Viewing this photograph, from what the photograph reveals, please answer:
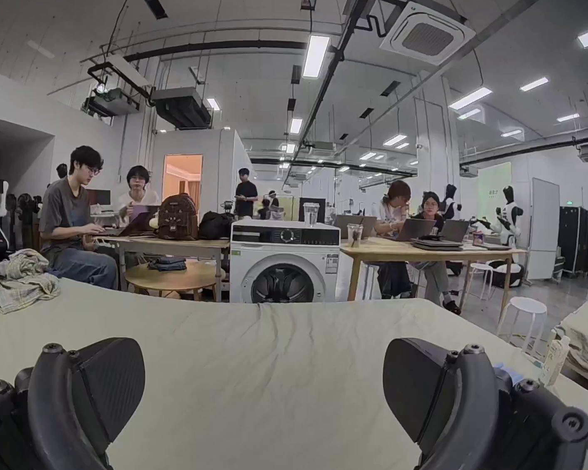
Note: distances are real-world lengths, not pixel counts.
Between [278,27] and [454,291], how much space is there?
15.535 feet

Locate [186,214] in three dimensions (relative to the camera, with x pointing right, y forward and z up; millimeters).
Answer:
(-605, 1235, 117)

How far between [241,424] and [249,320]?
41.7cm

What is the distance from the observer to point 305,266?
1.254 metres

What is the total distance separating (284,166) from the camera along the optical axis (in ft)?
25.270

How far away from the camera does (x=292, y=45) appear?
9.724ft

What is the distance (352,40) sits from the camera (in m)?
4.085

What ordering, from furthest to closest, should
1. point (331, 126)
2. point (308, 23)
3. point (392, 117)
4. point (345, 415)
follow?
point (331, 126)
point (392, 117)
point (308, 23)
point (345, 415)

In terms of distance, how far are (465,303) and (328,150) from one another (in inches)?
268.65

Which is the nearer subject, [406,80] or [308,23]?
[308,23]

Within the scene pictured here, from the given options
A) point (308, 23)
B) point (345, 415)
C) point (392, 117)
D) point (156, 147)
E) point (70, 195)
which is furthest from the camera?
point (392, 117)

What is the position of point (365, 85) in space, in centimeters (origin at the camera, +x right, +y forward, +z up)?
(234.3, 622.9, 456.5)

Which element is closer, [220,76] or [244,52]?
[244,52]

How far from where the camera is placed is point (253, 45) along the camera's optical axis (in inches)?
115.18

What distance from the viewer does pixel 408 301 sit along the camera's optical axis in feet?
3.077

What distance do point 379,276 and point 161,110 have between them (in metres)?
5.375

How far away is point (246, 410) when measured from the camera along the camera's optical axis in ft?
1.099

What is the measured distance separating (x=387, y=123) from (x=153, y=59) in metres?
7.368

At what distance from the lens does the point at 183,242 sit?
4.023 ft

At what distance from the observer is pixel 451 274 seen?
138.18 inches

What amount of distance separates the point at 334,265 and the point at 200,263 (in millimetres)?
1260

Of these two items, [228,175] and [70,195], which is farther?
[228,175]

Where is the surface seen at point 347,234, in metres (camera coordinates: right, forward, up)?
(0.306, 1.327, 0.004)
